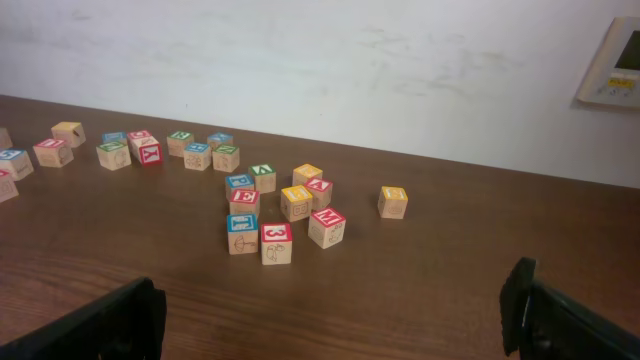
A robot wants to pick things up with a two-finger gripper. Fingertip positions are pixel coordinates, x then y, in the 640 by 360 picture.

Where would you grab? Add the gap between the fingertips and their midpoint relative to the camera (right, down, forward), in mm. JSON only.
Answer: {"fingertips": [[298, 237], [349, 226]], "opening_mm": 66, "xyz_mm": [9, 62, 380]}

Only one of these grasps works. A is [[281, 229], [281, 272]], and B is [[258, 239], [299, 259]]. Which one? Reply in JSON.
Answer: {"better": "A", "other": "blocked"}

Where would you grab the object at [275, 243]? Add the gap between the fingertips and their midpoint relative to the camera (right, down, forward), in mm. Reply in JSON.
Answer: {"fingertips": [[261, 267], [298, 241]], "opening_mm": 55, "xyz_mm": [-38, 79, 342]}

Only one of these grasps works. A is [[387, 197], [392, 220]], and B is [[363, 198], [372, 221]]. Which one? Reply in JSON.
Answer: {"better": "A", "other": "misses"}

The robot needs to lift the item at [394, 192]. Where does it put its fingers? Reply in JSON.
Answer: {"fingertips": [[375, 194], [408, 224]]}

